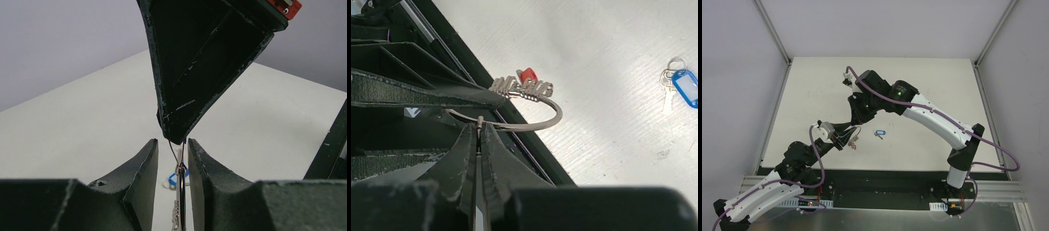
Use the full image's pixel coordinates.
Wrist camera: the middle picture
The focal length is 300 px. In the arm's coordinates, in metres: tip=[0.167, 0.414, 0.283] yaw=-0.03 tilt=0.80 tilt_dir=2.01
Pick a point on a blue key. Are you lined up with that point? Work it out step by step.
Blue key: at (690, 89)
Where the gripper would land if lowered straight down: (566, 71)
Error right in the image ≈ 0.138 m
Error up in the image ≈ -0.013 m
Image right, in the arm's axes = (cos(yaw), sin(yaw)) = (cos(-0.03), sin(-0.03)) = (1.000, -0.030)
Image up, in the arm's axes = (-sin(yaw), cos(yaw)) = (0.030, 1.000)
Move = error right × image right + error up × image up = 0.138 × (1.000, -0.030) + (-0.013) × (0.030, 1.000) = (0.138, -0.017) m
New position = tip + move = (0.167, 0.414) + (0.138, -0.017) = (0.305, 0.397) m
Length of the move = √(0.138² + (-0.017)²) = 0.139 m
Lined up (within 0.02 m)? 0.139 ≥ 0.02, so no
